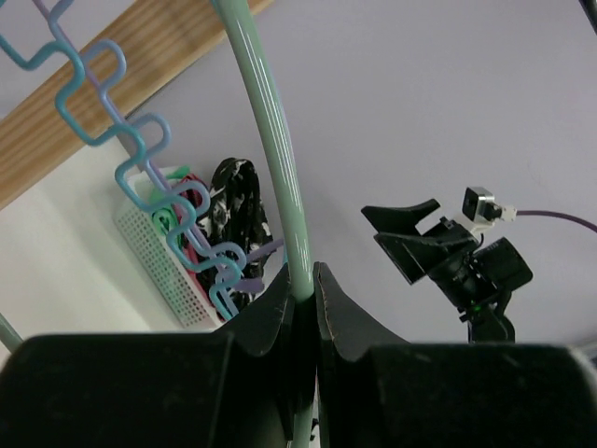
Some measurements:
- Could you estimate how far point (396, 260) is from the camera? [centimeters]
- approx. 47.5 centimeters
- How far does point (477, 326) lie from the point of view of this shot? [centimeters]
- approx. 51.6 centimeters
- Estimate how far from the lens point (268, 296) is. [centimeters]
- approx. 10.7 centimeters
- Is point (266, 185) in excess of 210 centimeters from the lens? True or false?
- false
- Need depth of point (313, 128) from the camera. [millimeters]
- approx. 803 millimeters
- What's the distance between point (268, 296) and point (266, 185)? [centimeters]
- approx. 76.9 centimeters
